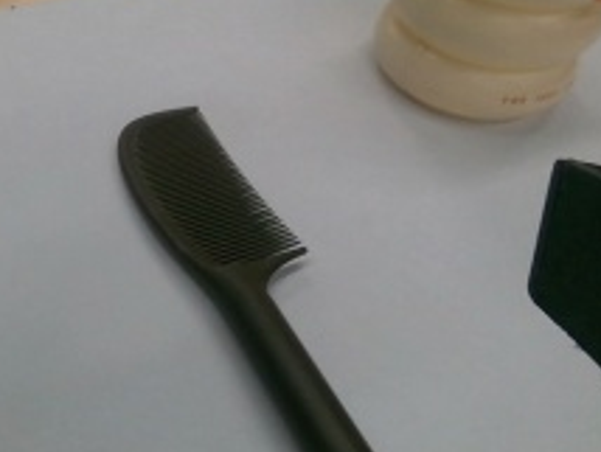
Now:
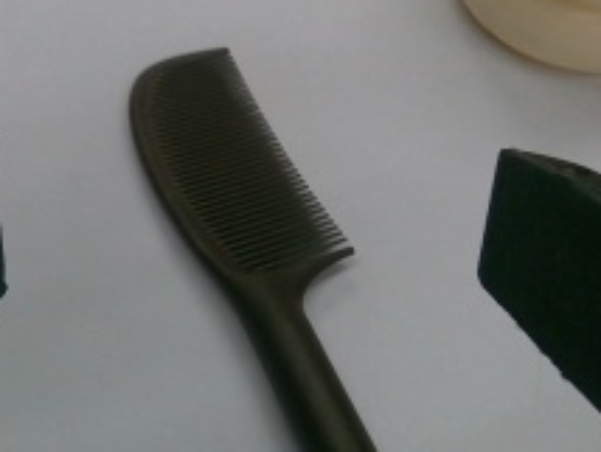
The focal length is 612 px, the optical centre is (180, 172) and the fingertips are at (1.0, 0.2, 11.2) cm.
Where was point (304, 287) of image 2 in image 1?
[268, 278]
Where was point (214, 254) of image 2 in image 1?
[193, 253]
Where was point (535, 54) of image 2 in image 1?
[442, 107]
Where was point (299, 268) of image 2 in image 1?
[263, 262]
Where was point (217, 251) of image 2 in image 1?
[195, 251]
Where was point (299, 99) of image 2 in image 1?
[257, 143]
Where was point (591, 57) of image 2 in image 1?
[483, 105]
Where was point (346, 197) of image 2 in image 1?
[300, 213]
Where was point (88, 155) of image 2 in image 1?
[83, 188]
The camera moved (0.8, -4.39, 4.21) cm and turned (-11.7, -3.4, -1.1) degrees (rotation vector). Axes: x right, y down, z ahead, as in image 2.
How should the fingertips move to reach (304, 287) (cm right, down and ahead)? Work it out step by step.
Match in image 1: (268, 278)
Lens distortion: small
Corrected for the turn = (268, 278) rotated by (11.7, 3.4, 1.1) degrees = (303, 154)
Shift in y = 154 - 287 = -133 px
Pixels from centre = 154 - 172 = -18 px
Depth = (focal length × move down - pixels from centre × move ahead) / shift = (612 × (-4.39) - (-18) × 4.21) / (-133) = (-2686.68 - (-75.78)) / (-133) = -2610.9 / (-133) = 19.6 cm
Right of the camera = (x - centre x) × depth / focal length = (304 - 180) × 19.6 / 612 = 4.0 cm
Down from the camera = (y - centre y) × depth / focal length = (287 - 172) × 19.6 / 612 = 3.7 cm
Offset = (right, down, depth) - fingertips = (4.0, 3.7, 19.6) - (1.0, 0.2, 11.2) = (3.0, 3.5, 8.4) cm
If I closed now, would that point be between the fingertips? no
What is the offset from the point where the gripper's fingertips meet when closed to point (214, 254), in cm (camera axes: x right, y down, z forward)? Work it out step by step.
Match in image 1: (193, 253)
Lens distortion: small
Corrected for the turn = (193, 253) rotated by (11.7, 3.4, 1.1) degrees = (229, 128)
Shift in y = 128 - 254 = -126 px
Pixels from centre = 128 - 172 = -44 px
Depth = (focal length × move down - pixels from centre × move ahead) / shift = (612 × (-4.39) - (-44) × 4.21) / (-126) = (-2686.68 - (-185.24)) / (-126) = -2501.44 / (-126) = 19.9 cm
Right of the camera = (x - centre x) × depth / focal length = (214 - 180) × 19.9 / 612 = 1.1 cm
Down from the camera = (y - centre y) × depth / focal length = (254 - 172) × 19.9 / 612 = 2.7 cm
Offset = (right, down, depth) - fingertips = (1.1, 2.7, 19.9) - (1.0, 0.2, 11.2) = (0.1, 2.5, 8.7) cm
If I closed now, would that point be between the fingertips? no
